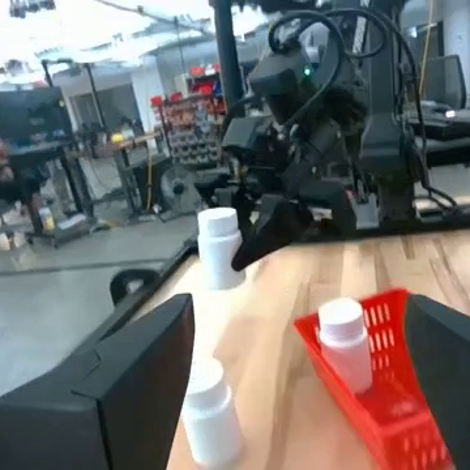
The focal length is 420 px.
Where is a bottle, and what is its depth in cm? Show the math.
Location: (344, 334)
Endpoints: (323, 351), (369, 341)
Apparent size = √((369 - 323)² + (351 - 341)²) = 47 px
Actual size ≈ 3.8 cm
Distance from the camera = focal length · actual size / apparent size = 420 · 3.8 / 47 = 34.0 cm
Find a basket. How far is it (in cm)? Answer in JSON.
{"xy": [387, 411], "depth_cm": 32.8}
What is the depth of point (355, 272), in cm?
58.0
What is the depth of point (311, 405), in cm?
35.5
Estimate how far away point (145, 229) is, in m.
4.090
